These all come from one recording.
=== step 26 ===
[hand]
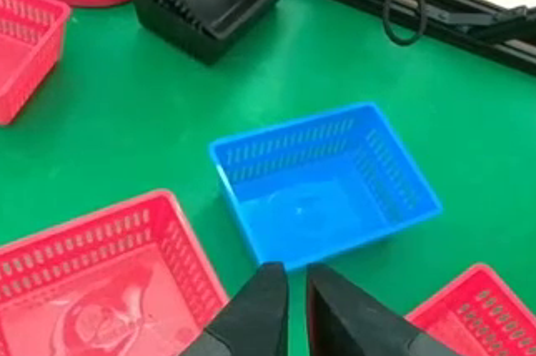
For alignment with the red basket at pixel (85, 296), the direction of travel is left.
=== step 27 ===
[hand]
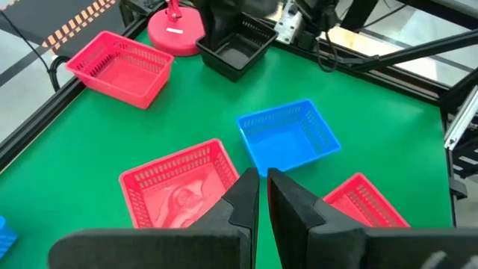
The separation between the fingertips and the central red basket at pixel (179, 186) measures 0.306 m.
